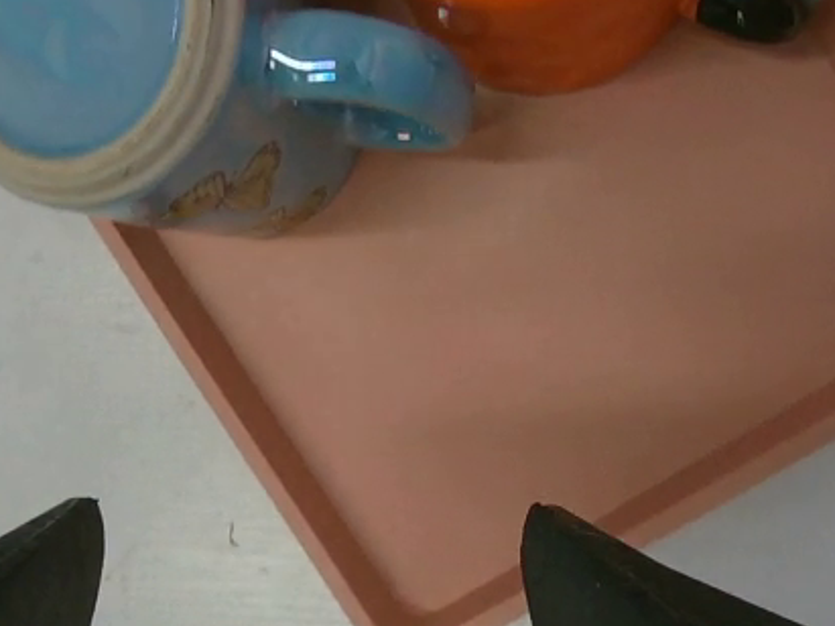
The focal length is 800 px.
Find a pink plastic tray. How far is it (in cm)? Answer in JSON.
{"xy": [555, 342], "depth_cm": 27.0}
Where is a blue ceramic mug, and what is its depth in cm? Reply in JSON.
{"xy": [86, 70], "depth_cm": 17.7}
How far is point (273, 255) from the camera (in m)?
0.29
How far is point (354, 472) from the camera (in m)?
0.30
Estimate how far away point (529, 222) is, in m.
0.27
